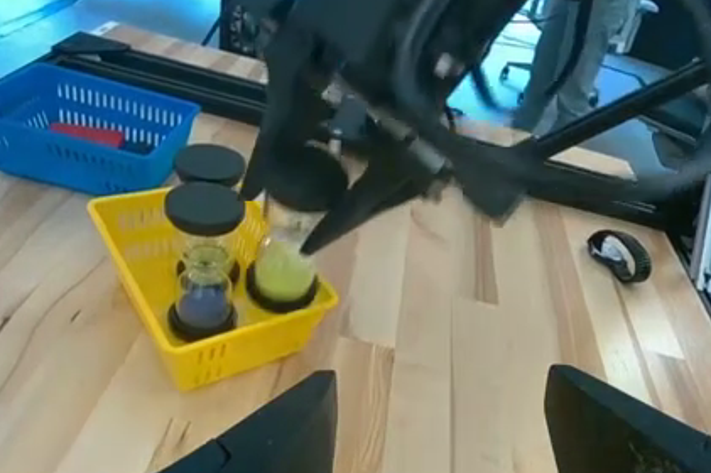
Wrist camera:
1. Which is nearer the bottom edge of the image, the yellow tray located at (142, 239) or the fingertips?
the fingertips
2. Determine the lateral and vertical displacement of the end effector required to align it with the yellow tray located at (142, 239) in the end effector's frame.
left 19.7 centimetres, then down 4.2 centimetres
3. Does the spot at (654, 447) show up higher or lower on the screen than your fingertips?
lower
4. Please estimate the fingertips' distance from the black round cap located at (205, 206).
25.6 centimetres
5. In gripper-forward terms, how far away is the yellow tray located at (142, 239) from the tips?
28.9 centimetres
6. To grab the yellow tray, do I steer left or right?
left
